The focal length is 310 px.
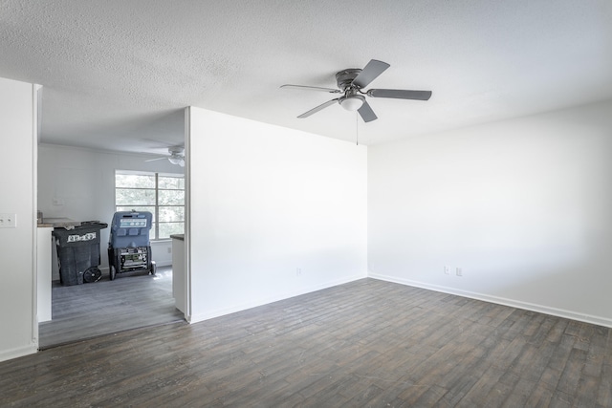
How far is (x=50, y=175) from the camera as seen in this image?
5.41m

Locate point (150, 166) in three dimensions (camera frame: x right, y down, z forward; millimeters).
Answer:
(-3292, -790, 6539)

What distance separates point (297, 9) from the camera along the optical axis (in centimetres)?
172

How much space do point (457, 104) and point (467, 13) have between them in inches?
67.6

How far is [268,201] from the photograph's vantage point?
411cm

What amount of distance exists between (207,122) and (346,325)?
2.71 meters

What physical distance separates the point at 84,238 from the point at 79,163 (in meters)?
1.51

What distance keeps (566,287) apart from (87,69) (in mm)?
5203

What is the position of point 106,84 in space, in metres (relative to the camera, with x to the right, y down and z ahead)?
(-1.77, -1.06, 2.74)

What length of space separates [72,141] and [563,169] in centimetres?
707

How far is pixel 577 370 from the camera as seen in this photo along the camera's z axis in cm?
239

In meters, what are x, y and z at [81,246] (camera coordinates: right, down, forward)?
(-3.70, 0.69, 5.09)

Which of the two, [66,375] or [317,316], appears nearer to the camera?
[66,375]

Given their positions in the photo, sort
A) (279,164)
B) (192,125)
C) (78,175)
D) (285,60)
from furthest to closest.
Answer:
(78,175) > (279,164) > (192,125) > (285,60)

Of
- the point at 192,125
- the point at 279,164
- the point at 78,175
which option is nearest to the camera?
the point at 192,125

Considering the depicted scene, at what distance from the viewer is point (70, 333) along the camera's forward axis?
305 centimetres

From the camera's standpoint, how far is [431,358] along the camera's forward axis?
257 cm

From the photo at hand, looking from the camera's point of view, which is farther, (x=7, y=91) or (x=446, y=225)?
(x=446, y=225)

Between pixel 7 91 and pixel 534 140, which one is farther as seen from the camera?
pixel 534 140

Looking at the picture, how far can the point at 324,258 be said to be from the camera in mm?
4824

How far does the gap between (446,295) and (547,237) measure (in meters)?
1.45

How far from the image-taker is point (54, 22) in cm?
182

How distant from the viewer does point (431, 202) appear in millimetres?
4691
